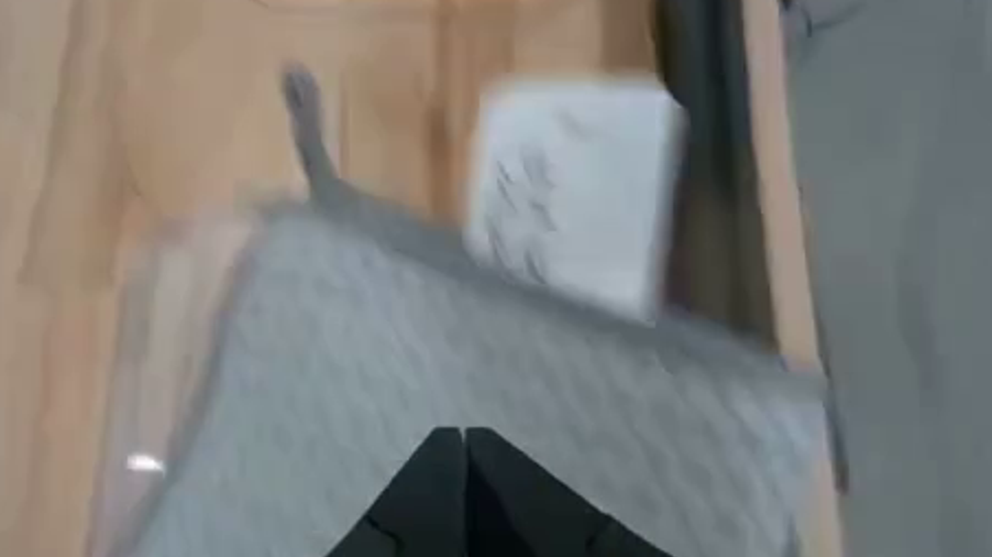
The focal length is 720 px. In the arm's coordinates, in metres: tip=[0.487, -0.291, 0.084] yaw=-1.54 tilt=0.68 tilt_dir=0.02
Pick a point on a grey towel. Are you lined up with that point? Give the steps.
Grey towel: at (588, 439)
Where the gripper would land if lowered vertically: (441, 500)
Gap right in the image ≈ 0.022 m
Gap up in the image ≈ 0.005 m
Image right, in the arm's axes = (cos(yaw), sin(yaw)) = (cos(-1.54), sin(-1.54)) = (0.031, -1.000)
Image up, in the arm's axes = (-sin(yaw), cos(yaw)) = (1.000, 0.031)
Move = gap right × image right + gap up × image up = 0.022 × (0.031, -1.000) + 0.005 × (1.000, 0.031) = (0.006, -0.022) m
New position = tip + move = (0.487, -0.291) + (0.006, -0.022) = (0.493, -0.313) m
Distance to move = √(0.006² + (-0.022)²) = 0.023 m
Lined up (within 0.02 m)? 0.023 ≥ 0.02, so no
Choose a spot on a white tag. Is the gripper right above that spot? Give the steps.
White tag: at (570, 192)
Where the gripper would land if lowered vertically: (441, 500)
Gap right in the image ≈ 0.019 m
Gap up in the image ≈ 0.047 m
Image right, in the arm's axes = (cos(yaw), sin(yaw)) = (cos(-1.54), sin(-1.54)) = (0.031, -1.000)
Image up, in the arm's axes = (-sin(yaw), cos(yaw)) = (1.000, 0.031)
Move = gap right × image right + gap up × image up = 0.019 × (0.031, -1.000) + 0.047 × (1.000, 0.031) = (0.048, -0.018) m
New position = tip + move = (0.487, -0.291) + (0.048, -0.018) = (0.535, -0.309) m
Distance to move = √(0.048² + (-0.018)²) = 0.051 m
Lined up (within 0.02 m)? 0.051 ≥ 0.02, so no
